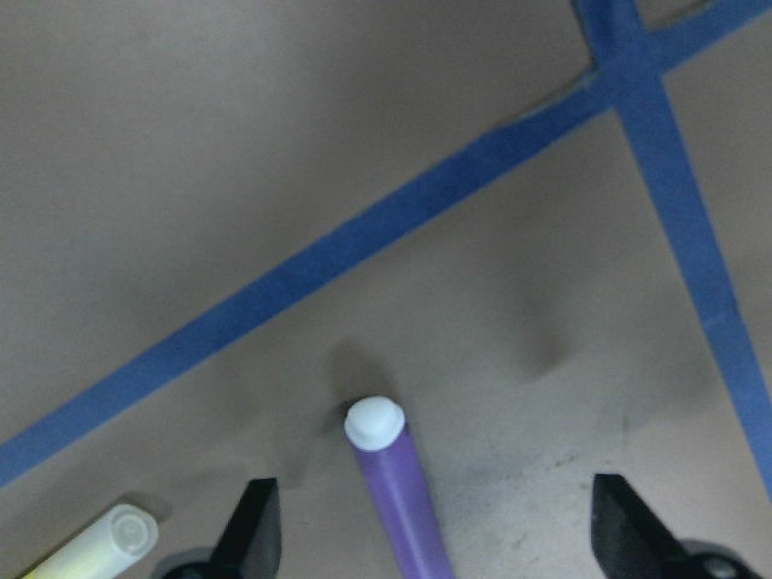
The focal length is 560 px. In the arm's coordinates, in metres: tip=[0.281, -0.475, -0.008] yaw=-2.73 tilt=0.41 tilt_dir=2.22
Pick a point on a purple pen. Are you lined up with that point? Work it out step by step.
Purple pen: at (376, 428)
Where the gripper would land: (432, 492)
Gap right in the picture ≈ -0.016 m
Gap up in the picture ≈ 0.034 m
Picture right, in the arm's axes = (cos(yaw), sin(yaw)) = (cos(-2.73), sin(-2.73)) = (-0.916, -0.400)
Picture up, in the arm's axes = (-sin(yaw), cos(yaw)) = (0.400, -0.916)
Move = gap right · picture right + gap up · picture up = -0.016 · (-0.916, -0.400) + 0.034 · (0.400, -0.916) = (0.028, -0.025) m
New position = tip + move = (0.281, -0.475) + (0.028, -0.025) = (0.309, -0.500) m
Distance to move = √(0.028² + (-0.025)²) = 0.038 m
Lined up (within 0.02 m)? 0.038 ≥ 0.02, so no
